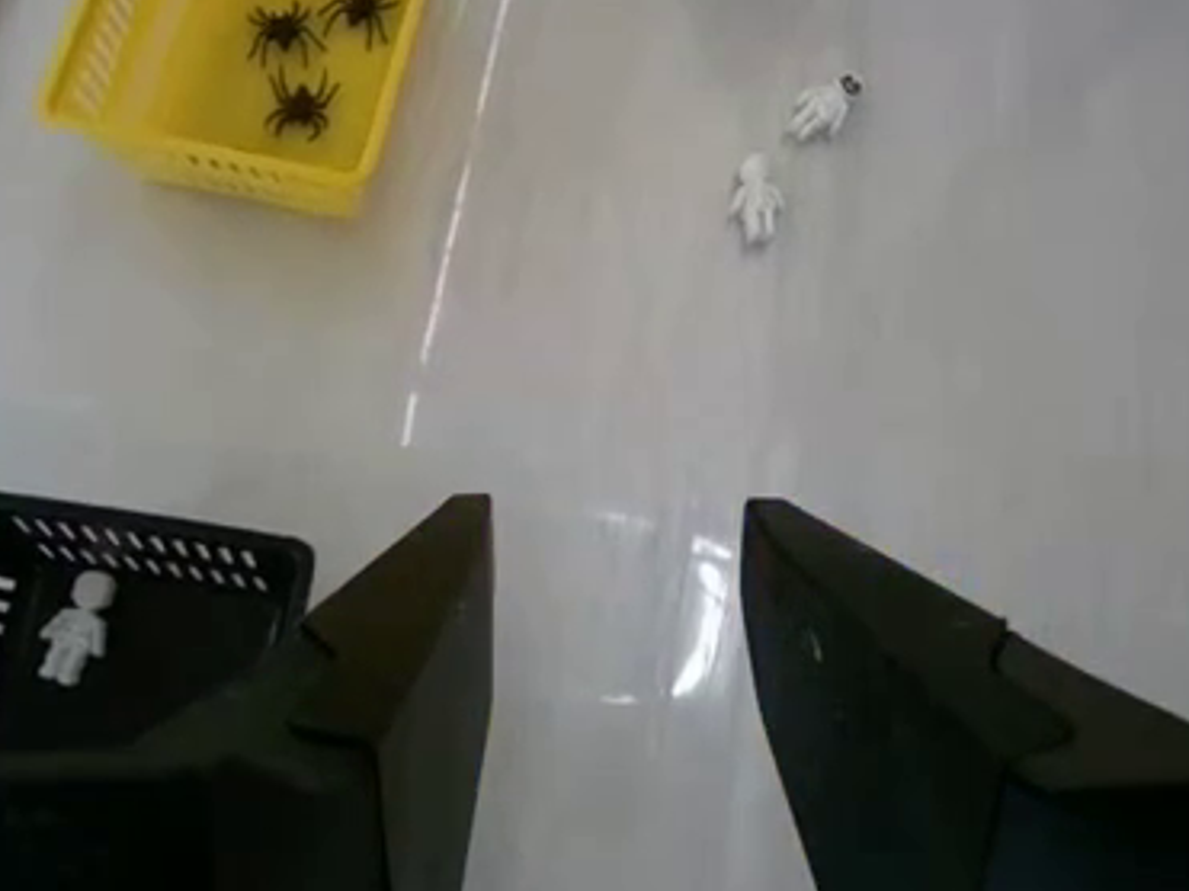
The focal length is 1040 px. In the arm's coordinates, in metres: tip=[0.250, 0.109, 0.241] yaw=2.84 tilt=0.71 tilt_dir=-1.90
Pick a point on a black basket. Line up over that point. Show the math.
Black basket: pixel (209, 597)
Going straight down, the gripper lands at: (543, 689)
Gap right in the image ≈ -0.108 m
Gap up in the image ≈ 0.027 m
Image right, in the arm's axes = (cos(yaw), sin(yaw)) = (cos(2.84), sin(2.84)) = (-0.955, 0.297)
Image up, in the arm's axes = (-sin(yaw), cos(yaw)) = (-0.297, -0.955)
Move = gap right · image right + gap up · image up = -0.108 · (-0.955, 0.297) + 0.027 · (-0.297, -0.955) = (0.095, -0.058) m
Target = tip + move = (0.250, 0.109) + (0.095, -0.058) = (0.345, 0.051) m
Length of the move = √(0.095² + (-0.058)²) = 0.111 m
Already lined up (within 0.02 m)? 0.111 ≥ 0.02, so no
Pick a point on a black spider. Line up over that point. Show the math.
Black spider: pixel (360, 1)
Going straight down, the gripper lands at: (543, 689)
Gap right in the image ≈ -0.073 m
Gap up in the image ≈ 0.261 m
Image right, in the arm's axes = (cos(yaw), sin(yaw)) = (cos(2.84), sin(2.84)) = (-0.955, 0.297)
Image up, in the arm's axes = (-sin(yaw), cos(yaw)) = (-0.297, -0.955)
Move = gap right · image right + gap up · image up = -0.073 · (-0.955, 0.297) + 0.261 · (-0.297, -0.955) = (-0.008, -0.271) m
Target = tip + move = (0.250, 0.109) + (-0.008, -0.271) = (0.242, -0.162) m
Length of the move = √((-0.008)² + (-0.271)²) = 0.271 m
Already lined up (within 0.02 m)? 0.271 ≥ 0.02, so no
